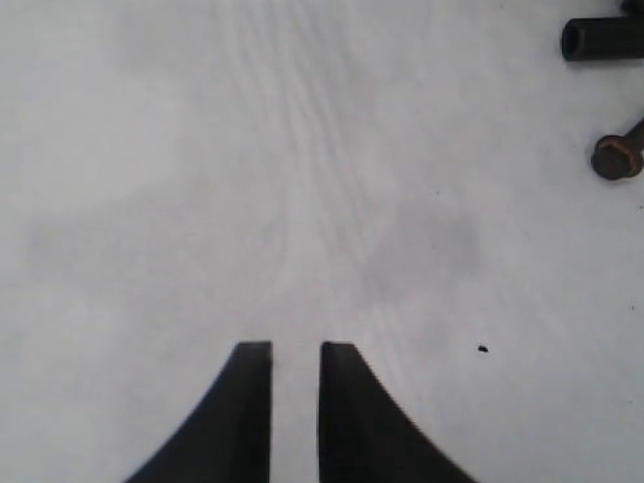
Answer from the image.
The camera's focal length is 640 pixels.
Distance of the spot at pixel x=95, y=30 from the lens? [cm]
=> approximately 26.4 cm
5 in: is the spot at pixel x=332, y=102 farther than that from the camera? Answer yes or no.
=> yes
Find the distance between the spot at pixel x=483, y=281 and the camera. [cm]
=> approximately 27.0 cm
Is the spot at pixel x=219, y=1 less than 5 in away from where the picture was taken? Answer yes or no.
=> no
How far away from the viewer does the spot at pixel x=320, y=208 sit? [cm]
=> approximately 26.5 cm
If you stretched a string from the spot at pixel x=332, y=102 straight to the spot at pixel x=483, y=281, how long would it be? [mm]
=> approximately 98 mm
